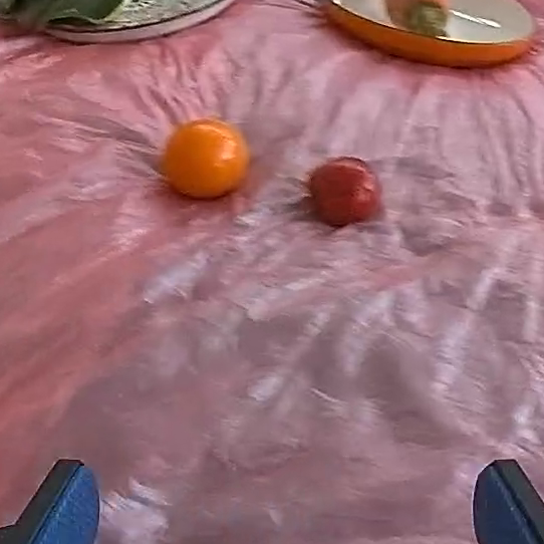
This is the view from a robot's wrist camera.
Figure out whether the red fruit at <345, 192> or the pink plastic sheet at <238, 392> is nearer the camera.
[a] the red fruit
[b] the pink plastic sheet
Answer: b
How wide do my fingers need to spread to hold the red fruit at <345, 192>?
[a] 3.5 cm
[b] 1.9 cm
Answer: a
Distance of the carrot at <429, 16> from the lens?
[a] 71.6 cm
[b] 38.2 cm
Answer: b
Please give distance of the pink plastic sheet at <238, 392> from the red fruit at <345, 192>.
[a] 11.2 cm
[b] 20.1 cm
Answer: a
